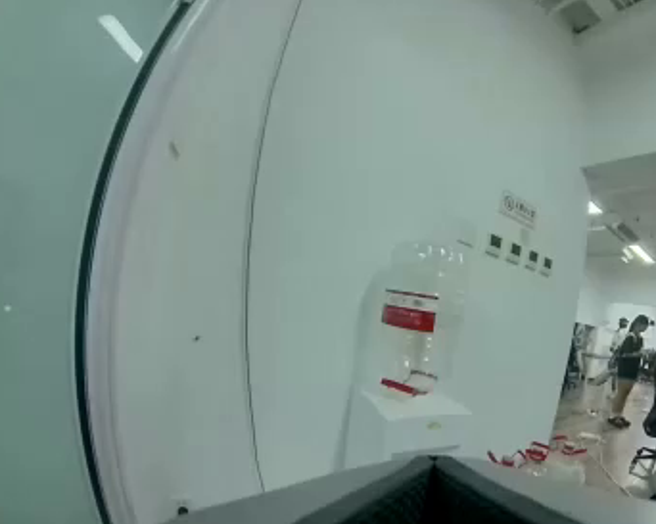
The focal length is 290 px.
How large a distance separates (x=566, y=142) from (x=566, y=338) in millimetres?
1079

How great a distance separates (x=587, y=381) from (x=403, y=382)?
391.6 centimetres

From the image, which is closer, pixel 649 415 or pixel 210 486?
pixel 210 486

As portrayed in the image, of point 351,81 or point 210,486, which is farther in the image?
point 351,81

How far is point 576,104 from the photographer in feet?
3.976

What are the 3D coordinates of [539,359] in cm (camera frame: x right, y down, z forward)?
(97.9, 44.7, 105.3)

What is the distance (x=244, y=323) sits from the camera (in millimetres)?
829

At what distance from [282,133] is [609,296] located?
16.652 feet

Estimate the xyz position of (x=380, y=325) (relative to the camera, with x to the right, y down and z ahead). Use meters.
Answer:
(0.163, 0.202, 0.910)

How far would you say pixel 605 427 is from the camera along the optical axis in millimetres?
1742

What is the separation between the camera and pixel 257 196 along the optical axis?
0.857m

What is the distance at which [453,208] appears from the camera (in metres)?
0.985

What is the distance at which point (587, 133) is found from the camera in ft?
3.968

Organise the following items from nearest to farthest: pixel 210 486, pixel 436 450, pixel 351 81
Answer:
pixel 436 450, pixel 210 486, pixel 351 81

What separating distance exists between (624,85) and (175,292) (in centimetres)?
234.8

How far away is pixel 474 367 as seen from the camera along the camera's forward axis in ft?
3.182

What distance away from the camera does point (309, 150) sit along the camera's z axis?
0.892 m

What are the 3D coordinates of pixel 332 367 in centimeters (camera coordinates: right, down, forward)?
(0.3, 32.1, 87.1)

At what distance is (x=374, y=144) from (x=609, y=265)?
188.91 inches

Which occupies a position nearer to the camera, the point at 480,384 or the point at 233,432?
the point at 233,432

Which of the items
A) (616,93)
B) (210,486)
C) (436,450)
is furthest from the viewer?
(616,93)

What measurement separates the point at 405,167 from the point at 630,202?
12.960 feet

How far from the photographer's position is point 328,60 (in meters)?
0.919
